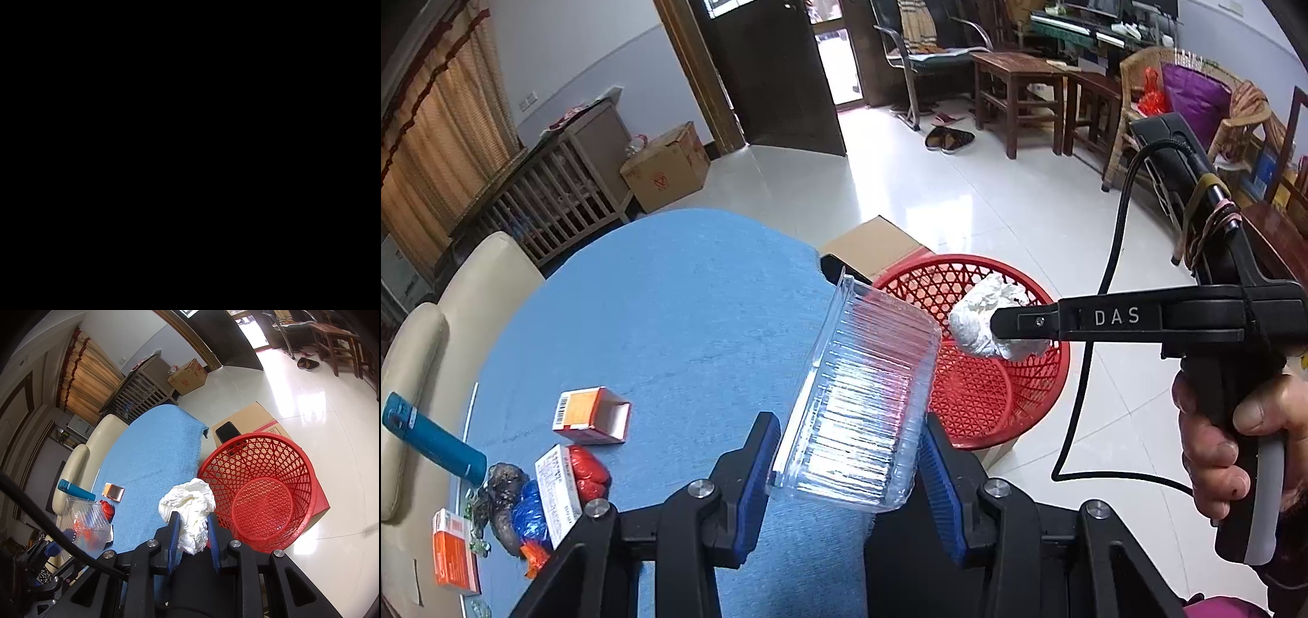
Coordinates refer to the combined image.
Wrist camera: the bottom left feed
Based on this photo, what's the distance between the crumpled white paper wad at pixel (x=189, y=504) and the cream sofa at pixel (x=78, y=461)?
101.6 cm
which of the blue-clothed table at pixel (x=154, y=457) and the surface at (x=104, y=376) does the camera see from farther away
the surface at (x=104, y=376)
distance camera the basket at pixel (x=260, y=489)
34.1 cm
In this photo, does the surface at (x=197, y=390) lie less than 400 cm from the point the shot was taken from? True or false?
true
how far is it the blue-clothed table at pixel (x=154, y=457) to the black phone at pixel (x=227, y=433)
28.1 cm
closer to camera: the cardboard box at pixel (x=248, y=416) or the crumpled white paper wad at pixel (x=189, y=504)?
the crumpled white paper wad
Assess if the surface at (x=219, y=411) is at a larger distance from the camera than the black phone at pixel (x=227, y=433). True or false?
true
